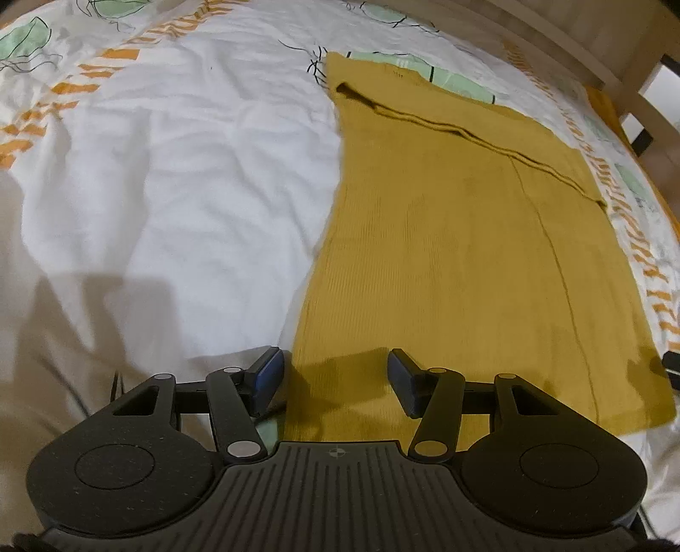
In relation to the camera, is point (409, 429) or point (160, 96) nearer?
point (409, 429)

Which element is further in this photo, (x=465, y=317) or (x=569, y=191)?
(x=569, y=191)

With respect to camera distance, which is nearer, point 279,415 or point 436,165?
point 279,415

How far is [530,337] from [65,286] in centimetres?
28.9

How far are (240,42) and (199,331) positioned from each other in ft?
1.365

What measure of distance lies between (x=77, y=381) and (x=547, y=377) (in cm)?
26.5

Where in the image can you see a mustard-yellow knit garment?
[459, 237]

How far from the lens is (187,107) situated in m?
0.230

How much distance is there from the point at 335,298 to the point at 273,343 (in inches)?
1.57

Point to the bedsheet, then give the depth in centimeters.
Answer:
[178, 178], 19.0 centimeters

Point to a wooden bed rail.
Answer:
(586, 46)

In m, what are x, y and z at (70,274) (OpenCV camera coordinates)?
(-0.145, -0.005, 0.127)

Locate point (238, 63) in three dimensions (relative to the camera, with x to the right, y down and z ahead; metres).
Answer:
(-0.114, -0.258, 0.289)

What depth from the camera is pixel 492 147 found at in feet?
1.032

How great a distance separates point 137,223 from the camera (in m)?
0.162

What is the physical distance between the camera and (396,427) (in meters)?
0.145

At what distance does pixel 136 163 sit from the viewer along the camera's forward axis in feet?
0.607

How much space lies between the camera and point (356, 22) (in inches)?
20.03

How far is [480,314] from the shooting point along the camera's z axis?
18.7cm

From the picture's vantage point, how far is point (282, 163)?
21.9 cm
